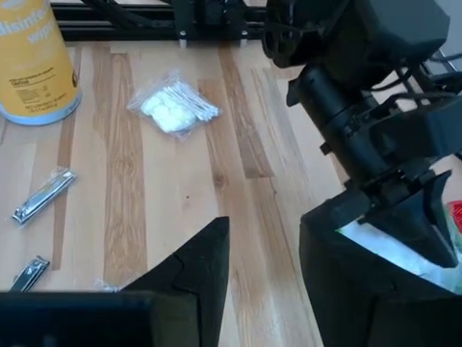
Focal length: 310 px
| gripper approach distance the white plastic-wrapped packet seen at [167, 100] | 362 millimeters |
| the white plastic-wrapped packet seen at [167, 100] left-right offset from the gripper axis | Left 109 millimeters |
